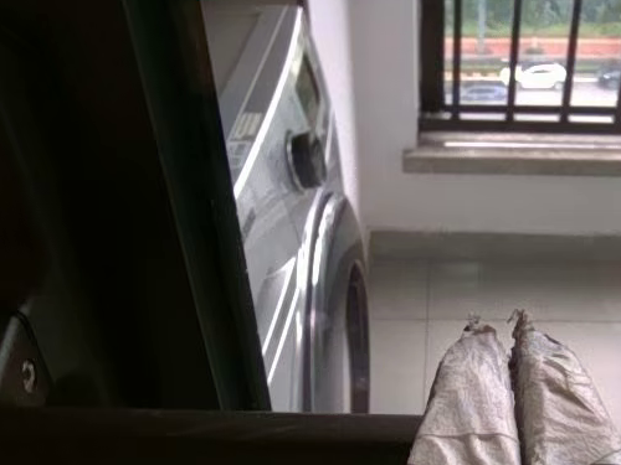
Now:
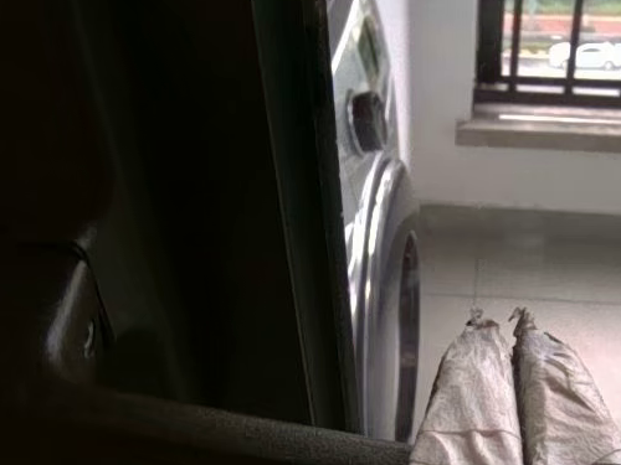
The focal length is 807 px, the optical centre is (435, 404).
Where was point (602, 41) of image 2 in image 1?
[551, 62]
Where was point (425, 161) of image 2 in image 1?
[373, 189]
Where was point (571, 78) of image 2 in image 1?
[512, 105]
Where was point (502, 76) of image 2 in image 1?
[445, 105]
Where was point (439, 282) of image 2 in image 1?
[390, 307]
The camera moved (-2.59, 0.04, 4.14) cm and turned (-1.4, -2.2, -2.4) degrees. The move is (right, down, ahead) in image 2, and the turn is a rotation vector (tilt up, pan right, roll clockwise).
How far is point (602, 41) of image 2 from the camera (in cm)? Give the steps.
Same point in image 1: (551, 62)
Lens distortion: small
With the camera's turn undone = (551, 62) rotated by (1.4, 2.2, 2.4) degrees = (599, 42)
Shift in x = 599 - 602 = -3 px, too small to triangulate
Depth by eye ≈ 185.0 cm
